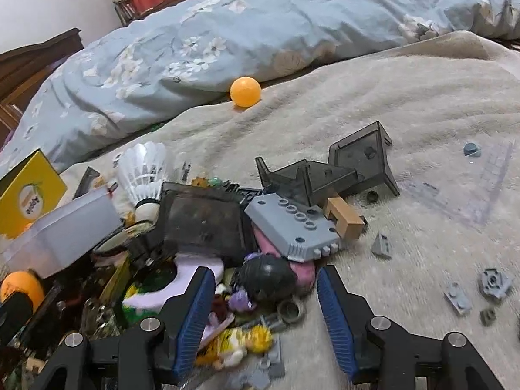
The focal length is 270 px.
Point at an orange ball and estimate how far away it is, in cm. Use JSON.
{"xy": [244, 91], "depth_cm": 30.4}
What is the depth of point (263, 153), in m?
0.245
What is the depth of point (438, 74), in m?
0.242
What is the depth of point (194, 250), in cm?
14.7
